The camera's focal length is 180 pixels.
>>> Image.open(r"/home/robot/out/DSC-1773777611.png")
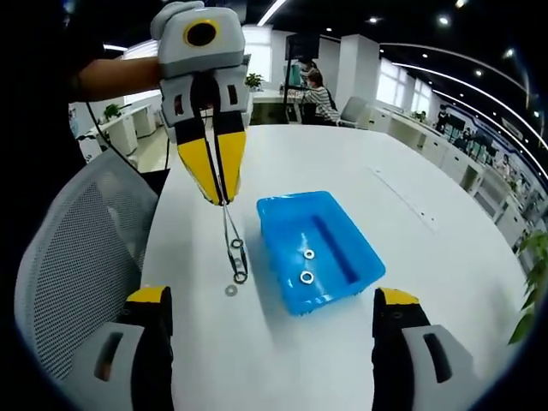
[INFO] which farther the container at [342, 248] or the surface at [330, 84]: The surface at [330, 84].
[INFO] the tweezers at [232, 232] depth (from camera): 28.4 centimetres.
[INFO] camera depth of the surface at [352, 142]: 69.5 centimetres.
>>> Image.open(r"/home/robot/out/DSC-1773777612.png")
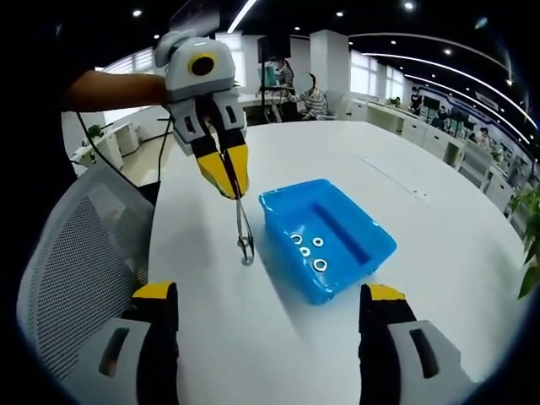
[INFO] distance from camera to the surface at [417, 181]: 39.9 centimetres.
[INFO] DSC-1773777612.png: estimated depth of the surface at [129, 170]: 223.5 centimetres.
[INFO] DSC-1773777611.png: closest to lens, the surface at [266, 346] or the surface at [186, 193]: The surface at [266, 346].
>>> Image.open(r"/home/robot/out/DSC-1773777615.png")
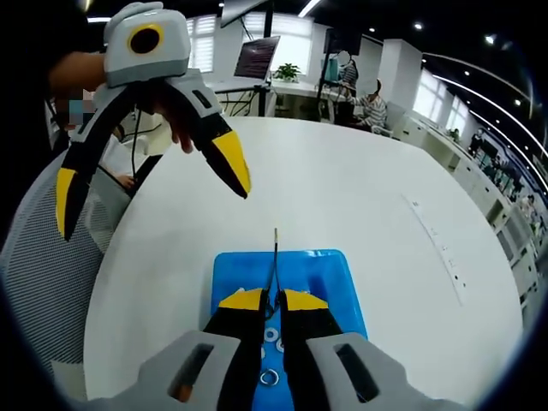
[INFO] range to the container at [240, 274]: 15.7 centimetres.
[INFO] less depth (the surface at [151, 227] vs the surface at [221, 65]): The surface at [151, 227].
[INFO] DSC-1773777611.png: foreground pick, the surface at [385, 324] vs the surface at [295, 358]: The surface at [385, 324].
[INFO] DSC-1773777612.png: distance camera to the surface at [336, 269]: 21.3 centimetres.
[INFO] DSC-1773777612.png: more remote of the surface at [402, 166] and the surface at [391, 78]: The surface at [391, 78].
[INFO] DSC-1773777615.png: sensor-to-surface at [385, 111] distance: 153.9 centimetres.
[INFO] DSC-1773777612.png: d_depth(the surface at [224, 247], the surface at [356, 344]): 11.6 centimetres.
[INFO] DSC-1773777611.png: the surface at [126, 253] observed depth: 21.5 centimetres.
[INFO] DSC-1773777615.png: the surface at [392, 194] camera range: 35.1 centimetres.
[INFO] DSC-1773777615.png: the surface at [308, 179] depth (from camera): 34.7 centimetres.
